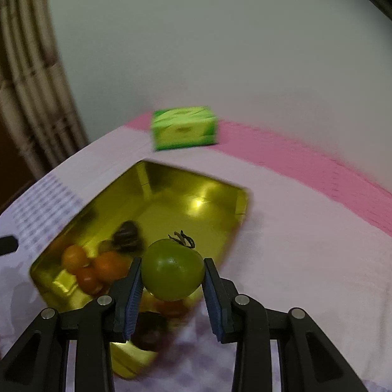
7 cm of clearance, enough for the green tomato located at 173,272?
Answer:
yes
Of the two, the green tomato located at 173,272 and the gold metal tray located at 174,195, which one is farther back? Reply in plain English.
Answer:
It would be the gold metal tray.
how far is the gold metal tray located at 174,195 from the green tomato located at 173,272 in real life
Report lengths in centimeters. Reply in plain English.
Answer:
Roughly 20.5 cm.
